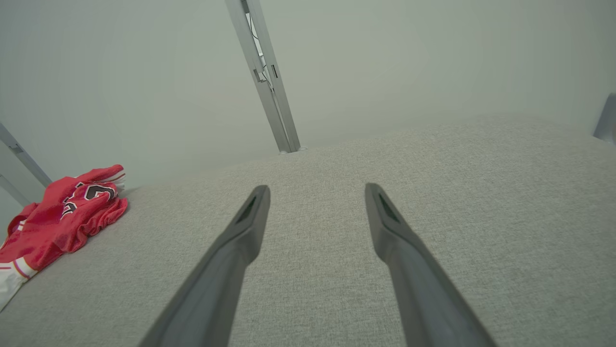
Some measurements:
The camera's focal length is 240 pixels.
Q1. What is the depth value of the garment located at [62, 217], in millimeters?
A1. Approx. 381 mm.

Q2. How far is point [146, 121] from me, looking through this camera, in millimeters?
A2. Approx. 774 mm.

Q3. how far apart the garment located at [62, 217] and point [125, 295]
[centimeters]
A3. Approx. 24.5 cm.

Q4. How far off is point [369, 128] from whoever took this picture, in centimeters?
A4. Approx. 74.6 cm.

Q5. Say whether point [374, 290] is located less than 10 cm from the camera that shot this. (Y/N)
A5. N.

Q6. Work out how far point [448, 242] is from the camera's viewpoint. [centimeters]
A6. Approx. 22.4 cm.

